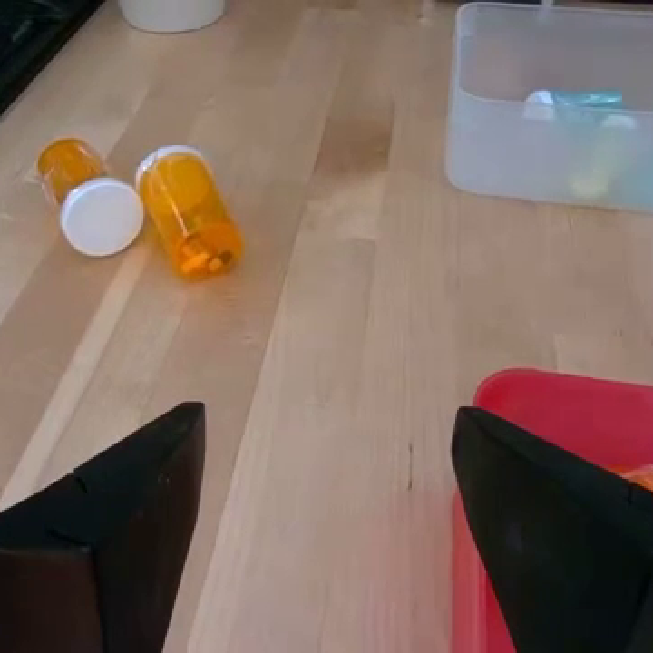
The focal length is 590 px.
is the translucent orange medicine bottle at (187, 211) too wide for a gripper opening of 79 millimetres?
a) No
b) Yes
a)
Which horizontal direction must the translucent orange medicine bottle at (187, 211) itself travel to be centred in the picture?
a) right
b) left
a)
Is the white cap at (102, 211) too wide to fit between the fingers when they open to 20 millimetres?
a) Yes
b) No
a)
